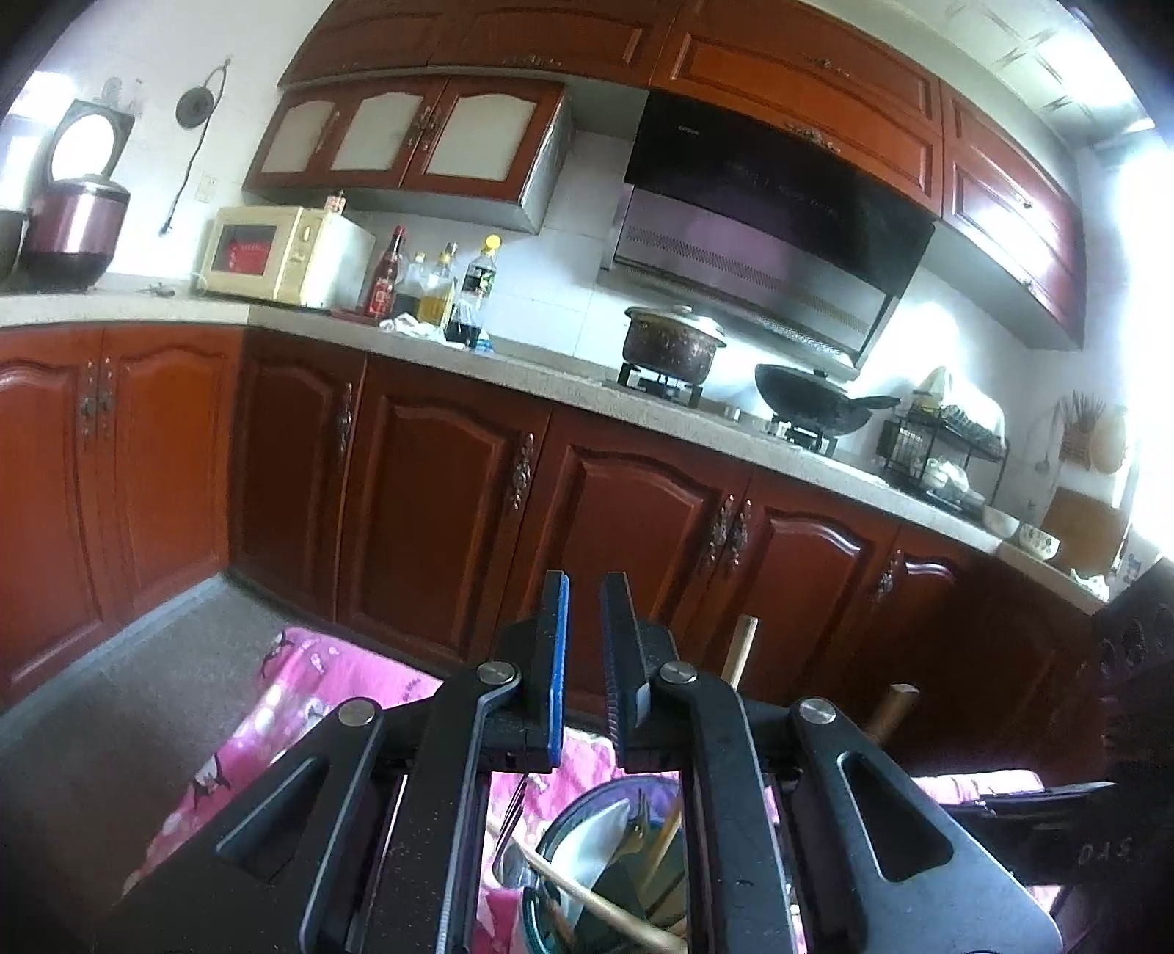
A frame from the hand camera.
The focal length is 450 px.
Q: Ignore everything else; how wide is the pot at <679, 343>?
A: Approx. 8.2 inches.
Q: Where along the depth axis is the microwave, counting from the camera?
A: Approx. 37.9 inches.
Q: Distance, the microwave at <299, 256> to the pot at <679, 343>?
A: Approx. 41.1 inches.
